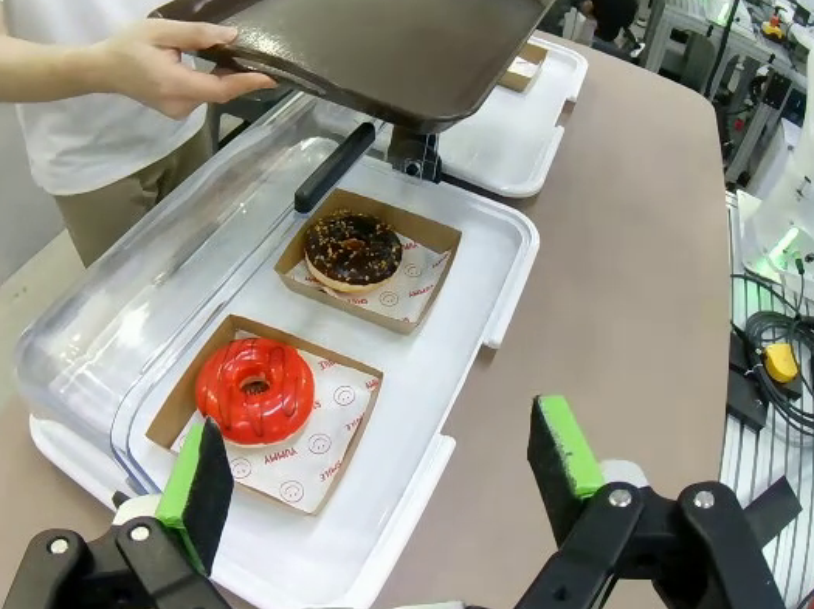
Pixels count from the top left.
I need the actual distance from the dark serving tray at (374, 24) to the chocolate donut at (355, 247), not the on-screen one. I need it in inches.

~8.4 in

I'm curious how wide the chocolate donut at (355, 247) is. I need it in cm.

I'd estimate 9.2 cm.

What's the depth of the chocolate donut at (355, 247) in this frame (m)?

The depth is 0.525 m.

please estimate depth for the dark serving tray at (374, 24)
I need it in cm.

It's 50.4 cm away.

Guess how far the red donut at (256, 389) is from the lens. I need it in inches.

16.7 in, roughly.

